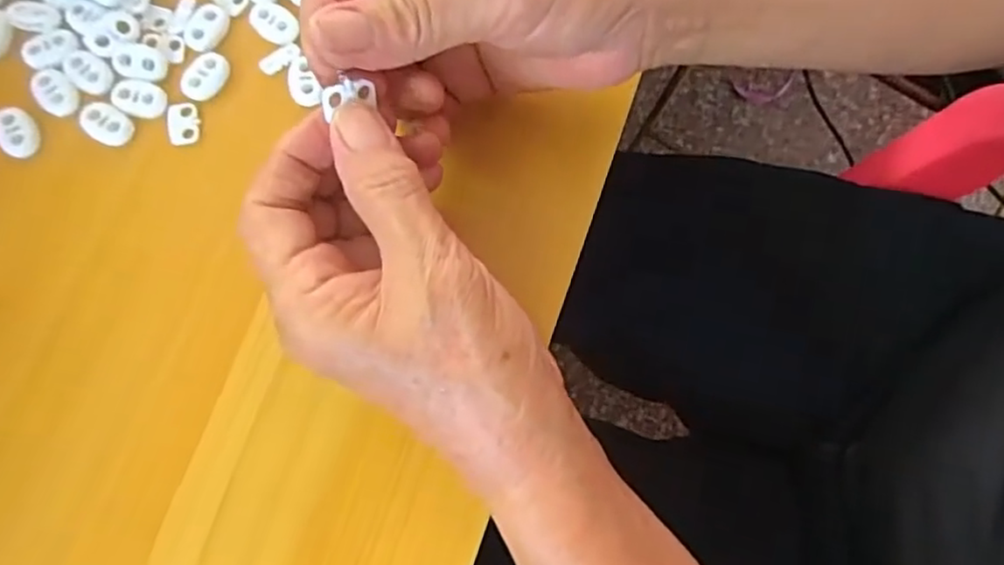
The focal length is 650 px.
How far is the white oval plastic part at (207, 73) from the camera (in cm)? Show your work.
Endpoints: (220, 54), (190, 98)
Physical size ≈ 2.3 cm
Size in pixels = sqrt((220 - 190)^2 + (98 - 54)^2) = 53 px
Distance = focal length * physical size / size in pixels = 650 * 2.3 / 53 = 28.2 cm
